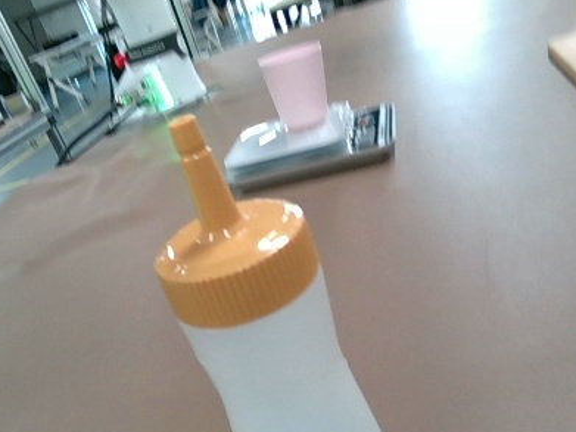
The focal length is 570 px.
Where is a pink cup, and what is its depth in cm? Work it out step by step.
Pixel: (293, 71)
Endpoints: (271, 97), (324, 79)
Span in the image = sqrt((324 - 271)^2 + (97 - 79)^2) = 56 px
Real span: about 6.5 cm
Depth = focal length * real span / span in the image = 570 * 6.5 / 56 = 66.2 cm
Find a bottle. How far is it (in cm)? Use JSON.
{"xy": [240, 277], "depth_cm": 17.0}
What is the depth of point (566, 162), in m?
0.493
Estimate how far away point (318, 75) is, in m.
0.661
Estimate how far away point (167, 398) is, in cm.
38.8
